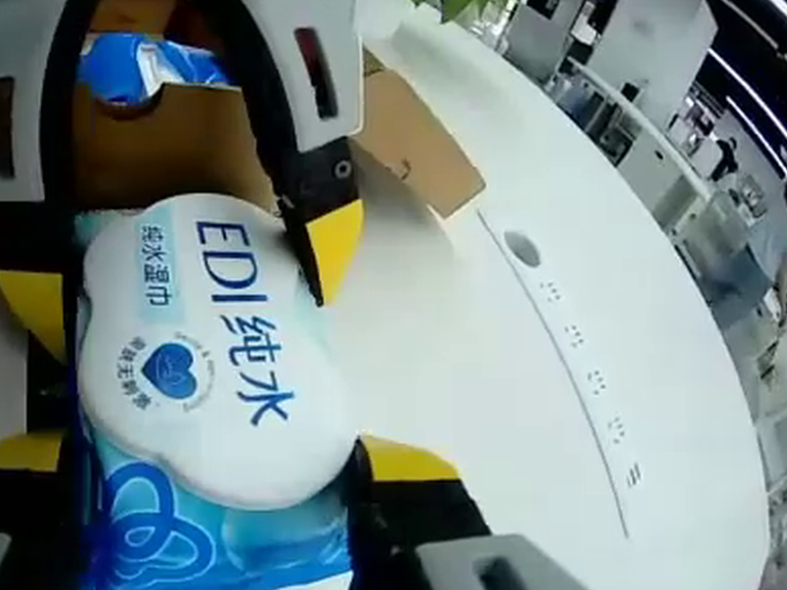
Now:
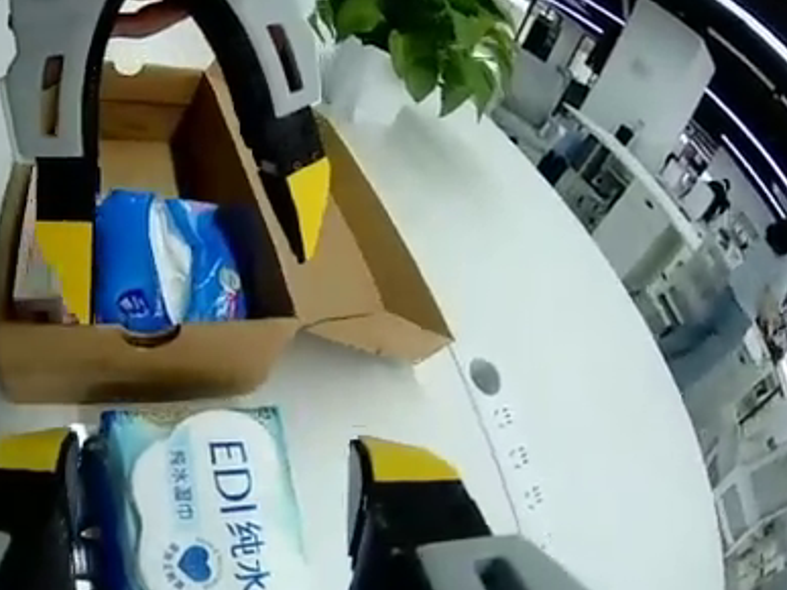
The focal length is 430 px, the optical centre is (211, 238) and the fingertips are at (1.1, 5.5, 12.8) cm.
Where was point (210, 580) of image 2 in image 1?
[195, 397]
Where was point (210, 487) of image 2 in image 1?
[197, 269]
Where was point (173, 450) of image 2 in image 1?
[148, 225]
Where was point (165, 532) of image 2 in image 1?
[126, 320]
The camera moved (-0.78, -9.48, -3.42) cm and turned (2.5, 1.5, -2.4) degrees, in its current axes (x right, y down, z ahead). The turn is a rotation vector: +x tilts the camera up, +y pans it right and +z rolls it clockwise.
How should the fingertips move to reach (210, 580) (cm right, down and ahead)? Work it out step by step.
Match in image 1: (195, 397)
Lens distortion: too large to triangulate
Estimated depth ≈ 13.3 cm
Right of the camera ≈ -0.1 cm
Down from the camera ≈ 13.9 cm
From the fingertips = (right, down, depth) - fingertips = (-0.1, 13.9, 13.3) - (1.1, 5.5, 12.8) = (-1.2, 8.4, 0.5) cm
If I closed now, would that point be between the fingertips? no
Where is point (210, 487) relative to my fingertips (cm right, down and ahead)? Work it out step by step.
Match in image 1: (197, 269)
Lens distortion: too large to triangulate
Estimated depth ≈ 16.7 cm
Right of the camera ≈ -0.1 cm
Down from the camera ≈ 11.0 cm
From the fingertips = (right, down, depth) - fingertips = (-0.1, 11.0, 16.7) - (1.1, 5.5, 12.8) = (-1.2, 5.5, 3.9) cm
If I closed now, would that point be between the fingertips? no
